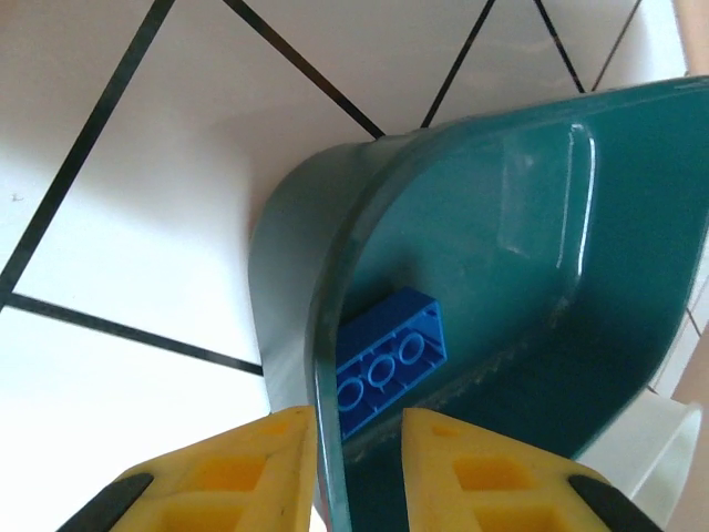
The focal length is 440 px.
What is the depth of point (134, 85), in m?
0.115
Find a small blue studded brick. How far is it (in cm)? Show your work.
Location: (392, 346)
Edge pixels: (351, 321), (406, 391)
Apparent size = sqrt((406 - 351)**2 + (391 - 321)**2) = 89 px
Real size ~ 3.7 cm
Depth = focal length * real size / apparent size = 440 * 3.7 / 89 = 18.3 cm
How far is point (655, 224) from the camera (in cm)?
23.3
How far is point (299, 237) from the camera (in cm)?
11.5
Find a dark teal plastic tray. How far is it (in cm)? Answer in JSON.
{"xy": [550, 222], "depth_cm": 24.9}
